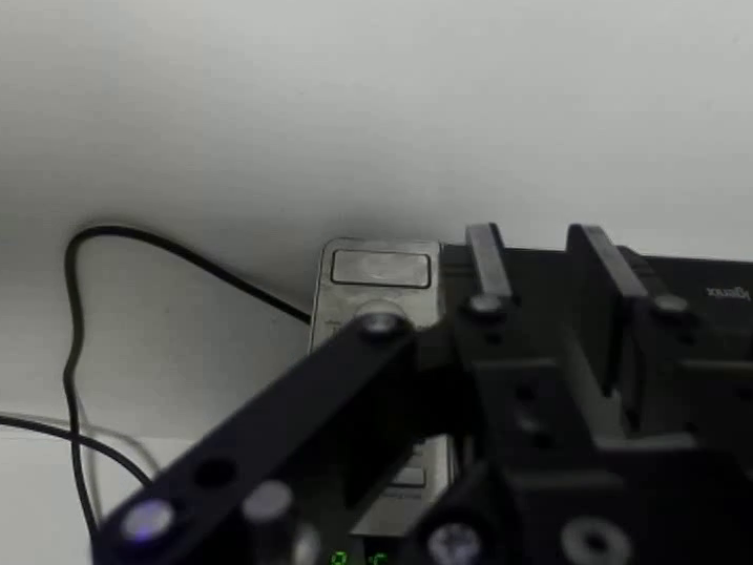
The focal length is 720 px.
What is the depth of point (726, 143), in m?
0.423
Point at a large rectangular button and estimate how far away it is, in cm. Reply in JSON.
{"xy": [383, 269], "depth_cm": 44.2}
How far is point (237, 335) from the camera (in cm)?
56.2
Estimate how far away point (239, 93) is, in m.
0.404
